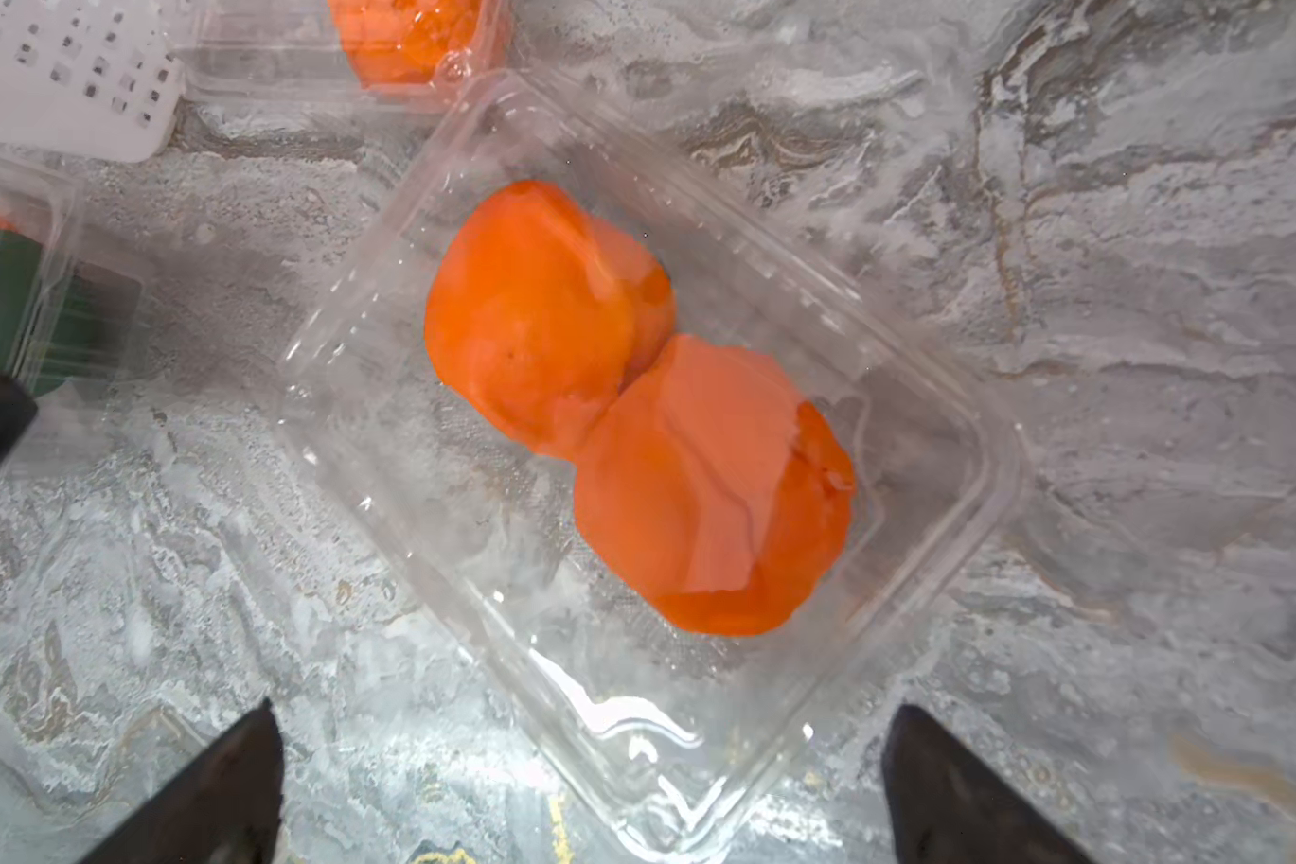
The container at column 664, row 717 is roughly 0.234 meters across.
The container at column 664, row 717 is at a depth of 0.210 meters.
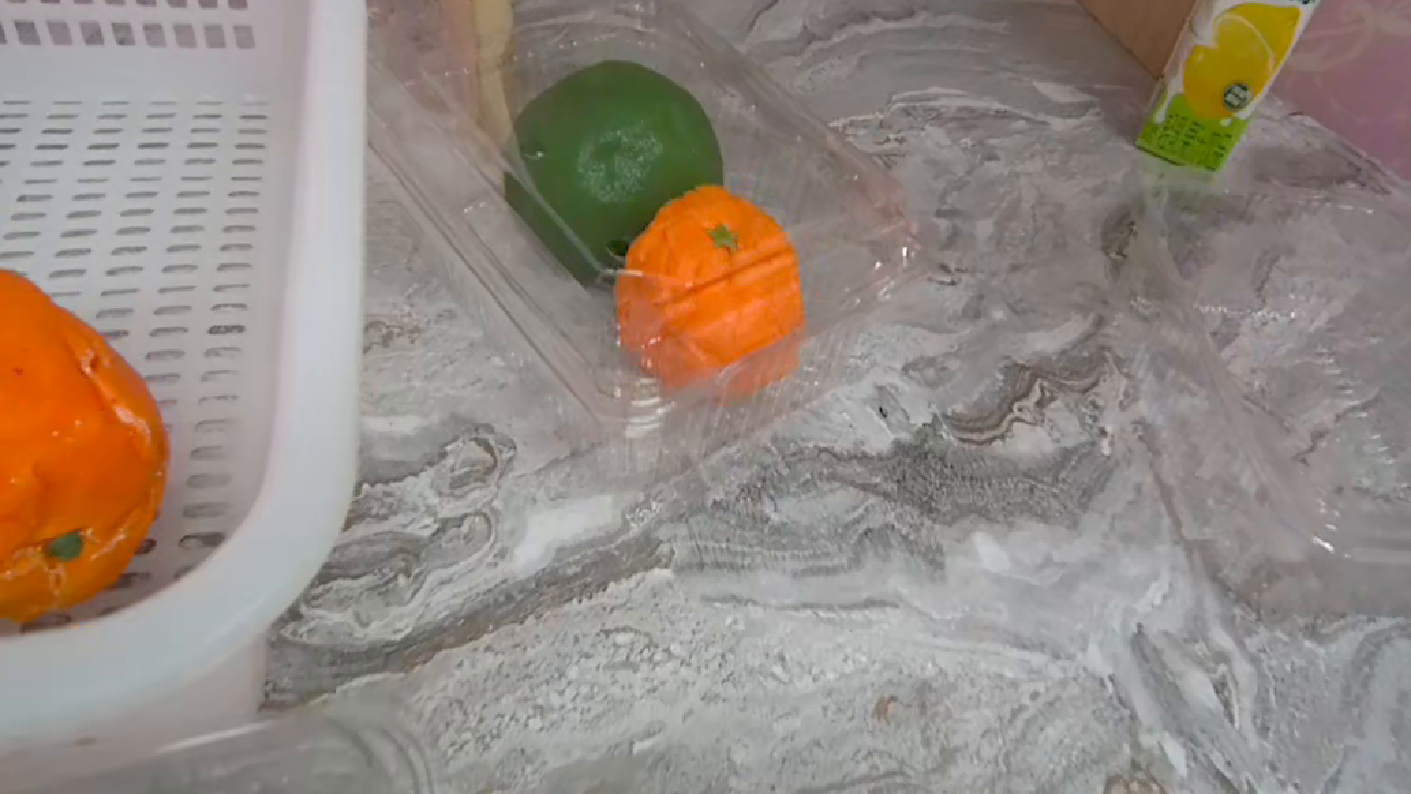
The green fruit at column 617, row 141 is roughly 0.069 meters across.
The green fruit at column 617, row 141 is at a depth of 0.301 meters.
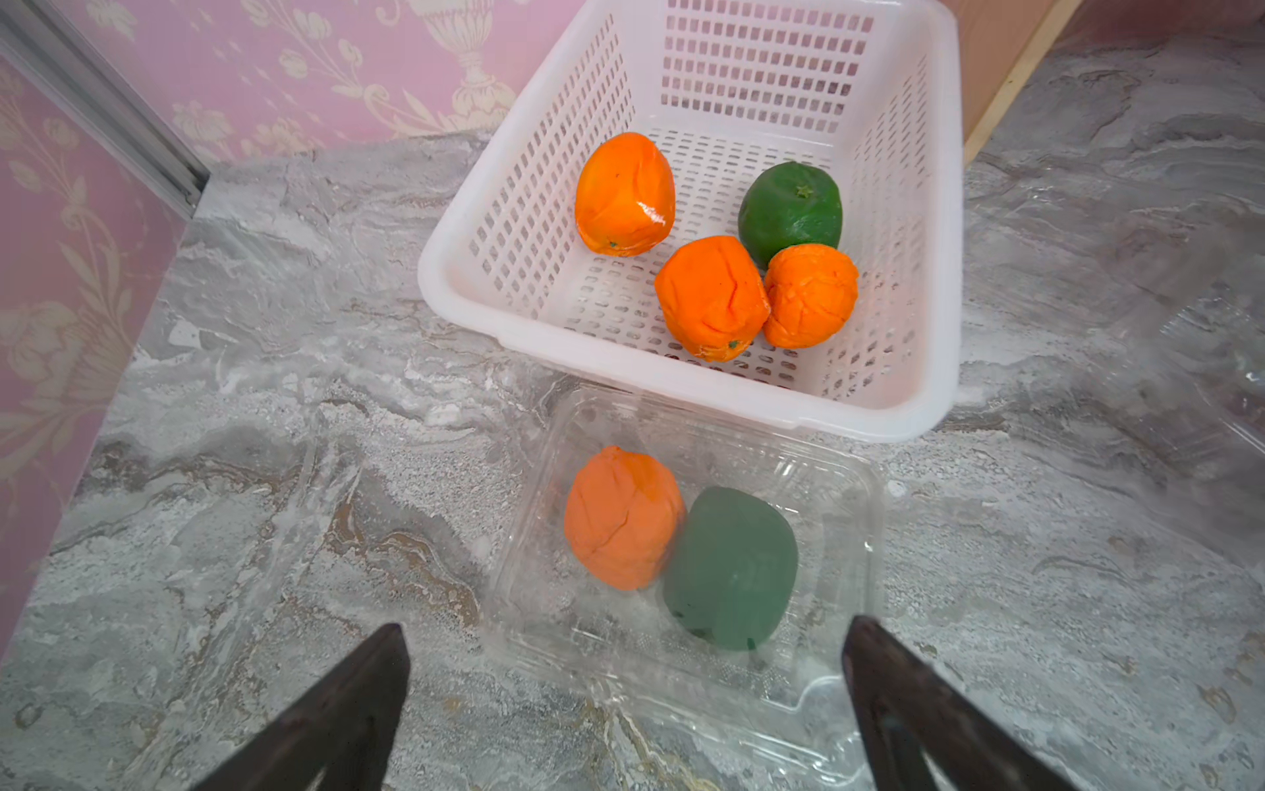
The large orange at column 626, row 193 is roughly 0.070 meters across.
The white basket at column 823, row 84 is at a depth of 0.378 meters.
